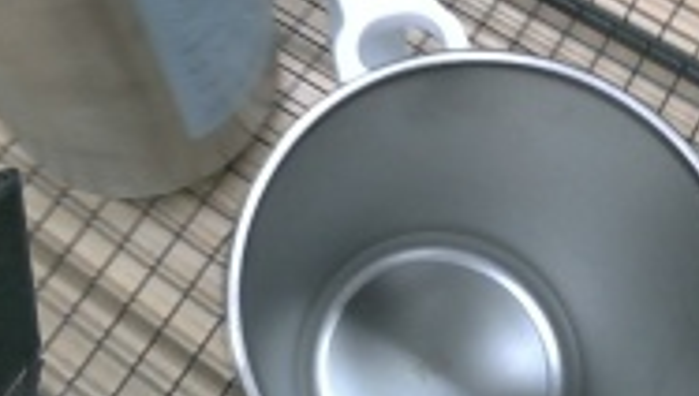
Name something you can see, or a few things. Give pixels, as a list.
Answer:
- steel mug [491,319]

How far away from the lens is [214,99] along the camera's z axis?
0.211 meters

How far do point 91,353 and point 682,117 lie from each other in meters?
0.199

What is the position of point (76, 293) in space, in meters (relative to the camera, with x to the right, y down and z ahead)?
(-0.083, 0.029, 0.249)

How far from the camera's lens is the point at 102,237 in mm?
255

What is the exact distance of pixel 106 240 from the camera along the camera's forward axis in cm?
25.4

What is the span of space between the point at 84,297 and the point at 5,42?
0.104 metres

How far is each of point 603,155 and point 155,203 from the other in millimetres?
148

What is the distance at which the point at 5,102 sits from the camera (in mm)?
195

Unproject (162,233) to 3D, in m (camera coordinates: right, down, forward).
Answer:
(-0.058, 0.011, 0.254)

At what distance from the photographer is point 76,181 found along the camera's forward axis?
9.45 inches

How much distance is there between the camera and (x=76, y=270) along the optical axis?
251mm

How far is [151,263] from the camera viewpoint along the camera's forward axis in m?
0.251

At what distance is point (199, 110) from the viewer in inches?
8.29

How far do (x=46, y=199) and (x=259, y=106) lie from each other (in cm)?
7.8
